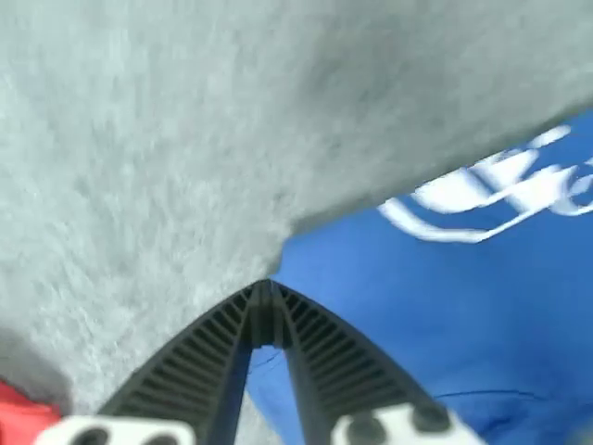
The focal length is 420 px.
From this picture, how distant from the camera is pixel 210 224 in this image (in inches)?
9.46

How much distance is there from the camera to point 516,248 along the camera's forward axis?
0.212 metres

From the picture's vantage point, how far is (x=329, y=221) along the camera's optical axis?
230mm

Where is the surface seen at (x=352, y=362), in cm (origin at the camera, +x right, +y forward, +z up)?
(1.3, 9.4, -3.1)

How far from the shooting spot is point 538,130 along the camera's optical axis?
207 mm

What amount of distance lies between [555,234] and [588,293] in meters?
0.035

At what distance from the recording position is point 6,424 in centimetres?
25.0

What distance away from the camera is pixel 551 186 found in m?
0.205

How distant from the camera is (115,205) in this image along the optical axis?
24.7cm

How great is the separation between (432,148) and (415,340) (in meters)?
0.101

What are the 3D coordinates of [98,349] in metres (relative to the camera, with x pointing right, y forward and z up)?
(-0.122, 0.261, -0.079)

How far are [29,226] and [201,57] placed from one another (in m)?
0.148

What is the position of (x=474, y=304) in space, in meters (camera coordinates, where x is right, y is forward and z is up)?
(0.093, 0.217, -0.042)

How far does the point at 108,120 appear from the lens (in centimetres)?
24.1

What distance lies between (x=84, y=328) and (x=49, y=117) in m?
0.129

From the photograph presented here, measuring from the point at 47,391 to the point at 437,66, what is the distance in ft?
0.995

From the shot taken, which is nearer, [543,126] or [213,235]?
[543,126]

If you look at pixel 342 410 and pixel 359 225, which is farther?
pixel 359 225

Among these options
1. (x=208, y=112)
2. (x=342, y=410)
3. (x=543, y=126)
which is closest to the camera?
(x=342, y=410)

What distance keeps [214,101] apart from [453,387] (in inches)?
7.91

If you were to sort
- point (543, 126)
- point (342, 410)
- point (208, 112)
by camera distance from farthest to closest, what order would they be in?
point (208, 112) > point (543, 126) > point (342, 410)

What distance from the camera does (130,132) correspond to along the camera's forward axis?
240 mm

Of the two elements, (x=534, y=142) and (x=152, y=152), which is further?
(x=152, y=152)
